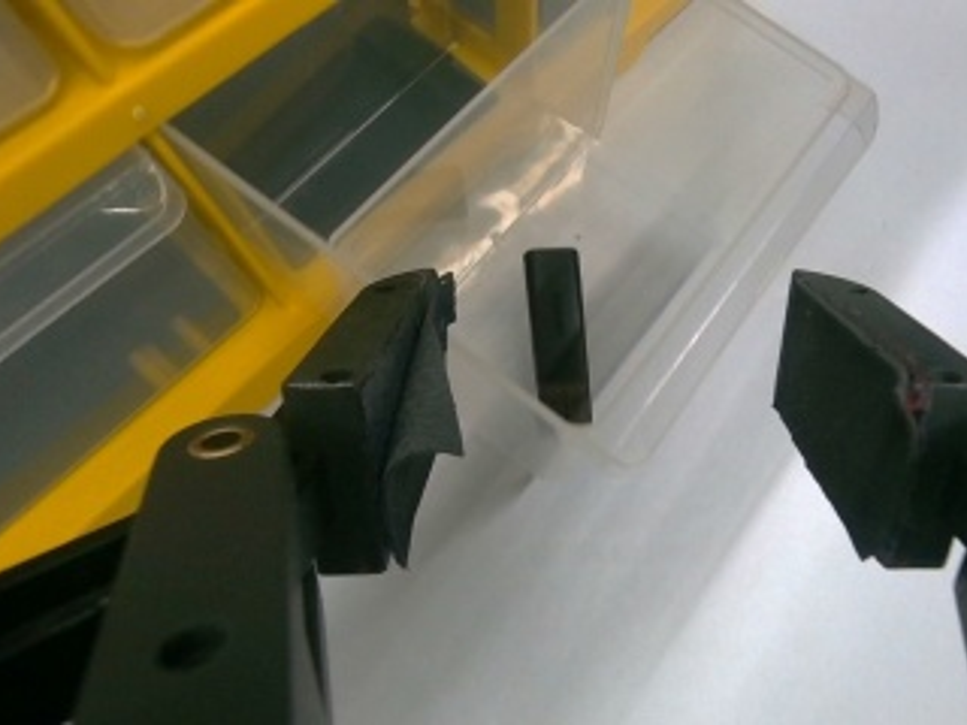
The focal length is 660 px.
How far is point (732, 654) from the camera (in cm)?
21.0
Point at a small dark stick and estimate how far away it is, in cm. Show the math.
Location: (554, 300)
Opposite edges: (534, 338), (585, 333)
Span in the image = √((585 − 534)² + (338 − 333)²) = 51 px
Real span ≈ 1.6 cm
Depth = focal length × real span / span in the image = 660 × 1.6 / 51 = 20.7 cm
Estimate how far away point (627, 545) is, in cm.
21.9
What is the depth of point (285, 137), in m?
0.233
